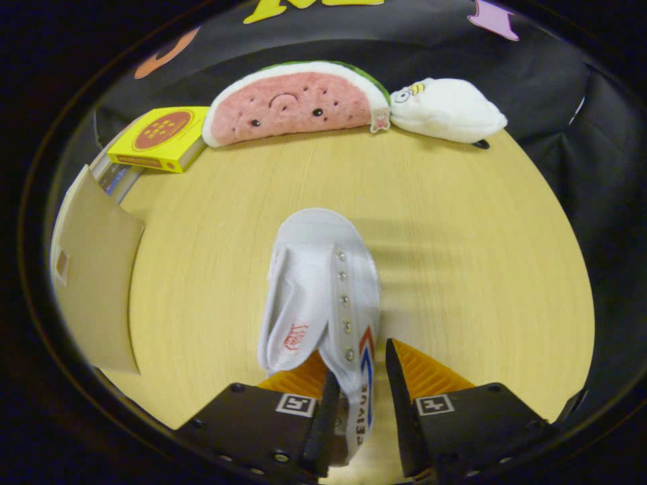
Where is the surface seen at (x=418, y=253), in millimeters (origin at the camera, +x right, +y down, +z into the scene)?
(91, 12, 196)

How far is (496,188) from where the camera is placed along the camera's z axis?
0.237m

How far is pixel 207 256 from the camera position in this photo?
218 mm

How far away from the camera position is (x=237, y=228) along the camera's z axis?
23.4cm

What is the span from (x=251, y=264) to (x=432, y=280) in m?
0.175

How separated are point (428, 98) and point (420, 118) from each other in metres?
0.043

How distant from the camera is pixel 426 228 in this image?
0.212m

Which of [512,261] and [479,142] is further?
[479,142]

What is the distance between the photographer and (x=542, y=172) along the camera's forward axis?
1.574ft

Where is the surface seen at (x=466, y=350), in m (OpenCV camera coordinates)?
(0.118, 0.111, 0.136)

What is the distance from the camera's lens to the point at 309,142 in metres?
0.313

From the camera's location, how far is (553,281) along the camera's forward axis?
154 mm

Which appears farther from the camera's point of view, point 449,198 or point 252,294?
point 449,198

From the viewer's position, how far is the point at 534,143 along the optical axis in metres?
0.426

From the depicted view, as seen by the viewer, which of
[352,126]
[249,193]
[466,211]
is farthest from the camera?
[352,126]

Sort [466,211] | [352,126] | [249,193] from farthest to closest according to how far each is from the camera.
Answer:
[352,126] > [249,193] > [466,211]

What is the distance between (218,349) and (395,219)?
23.8 centimetres

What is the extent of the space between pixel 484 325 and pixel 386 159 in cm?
26.8

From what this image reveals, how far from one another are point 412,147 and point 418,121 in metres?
0.053

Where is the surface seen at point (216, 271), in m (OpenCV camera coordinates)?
(-0.116, 0.033, 0.208)

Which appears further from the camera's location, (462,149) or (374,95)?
(462,149)

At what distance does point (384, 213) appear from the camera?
22.7 centimetres

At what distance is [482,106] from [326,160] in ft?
0.873
